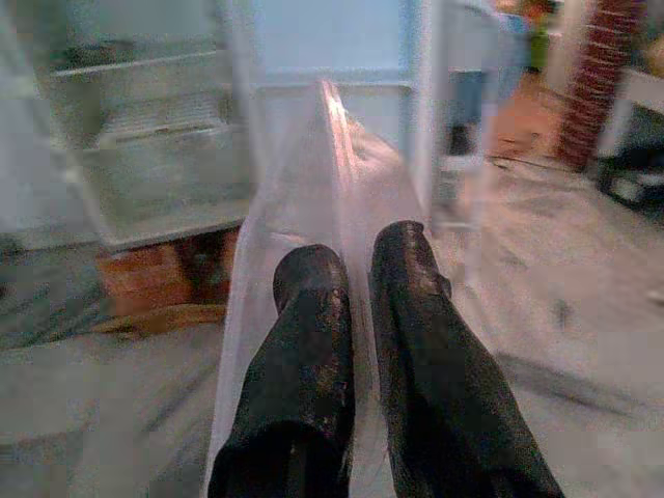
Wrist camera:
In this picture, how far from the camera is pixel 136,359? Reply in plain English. Close to 41.3 in.
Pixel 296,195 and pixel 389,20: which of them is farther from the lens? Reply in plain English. Pixel 389,20 lies farther out.
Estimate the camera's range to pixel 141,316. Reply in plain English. It's about 42.4 in away.
